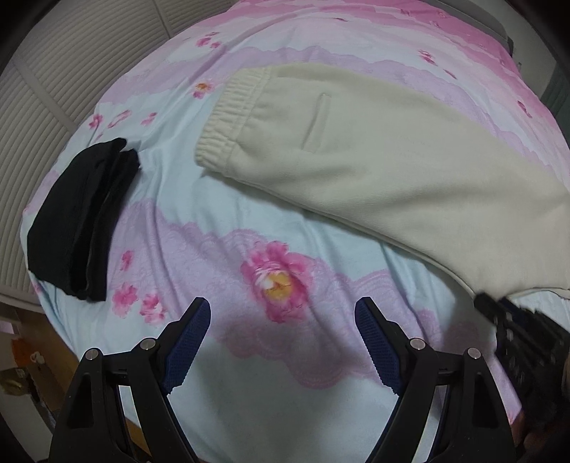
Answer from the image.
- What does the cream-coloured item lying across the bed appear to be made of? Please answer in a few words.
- Soft knitted fabric
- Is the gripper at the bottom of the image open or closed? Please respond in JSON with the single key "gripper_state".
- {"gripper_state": "open"}
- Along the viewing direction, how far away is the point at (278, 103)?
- 19.4cm.
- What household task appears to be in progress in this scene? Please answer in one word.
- Folding
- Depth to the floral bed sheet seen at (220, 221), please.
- 21.8cm.
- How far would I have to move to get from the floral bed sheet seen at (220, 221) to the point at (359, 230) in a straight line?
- 13.8cm.
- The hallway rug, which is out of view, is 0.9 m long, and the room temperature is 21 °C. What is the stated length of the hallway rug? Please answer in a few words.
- 0.9 m
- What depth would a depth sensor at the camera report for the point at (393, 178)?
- 17.8cm.
